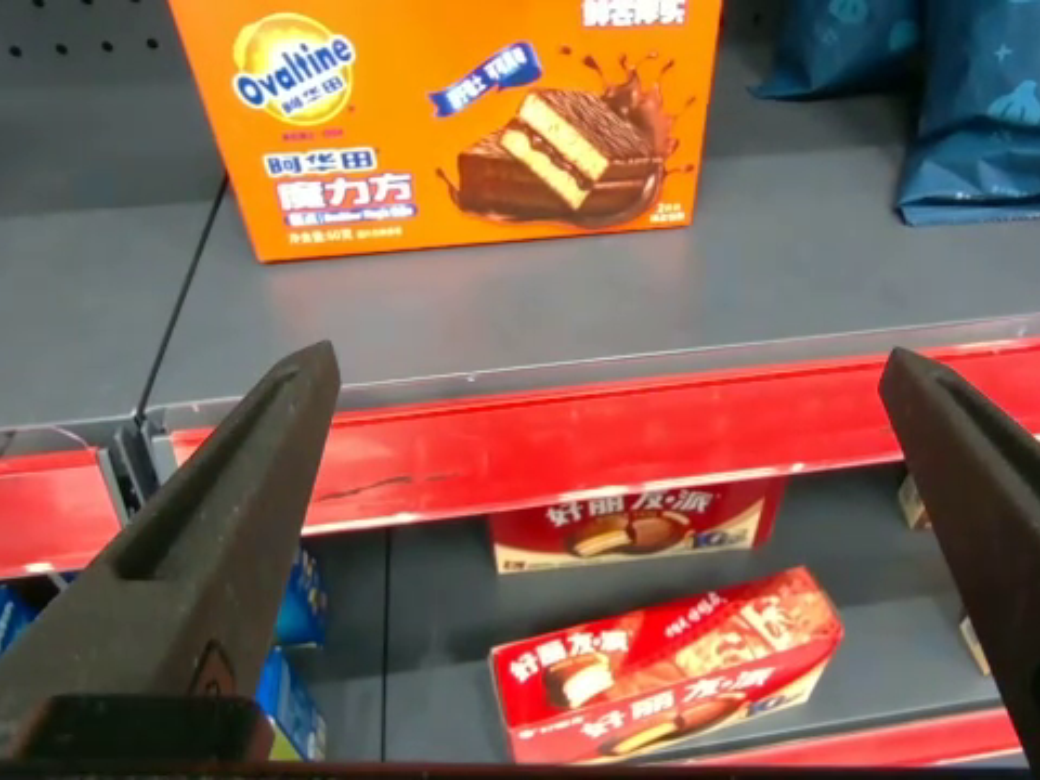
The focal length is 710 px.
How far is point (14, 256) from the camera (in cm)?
29.0
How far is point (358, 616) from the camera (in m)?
0.63
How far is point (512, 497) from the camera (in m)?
0.25
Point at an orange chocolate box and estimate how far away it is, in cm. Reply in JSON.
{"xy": [646, 679], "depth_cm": 47.7}
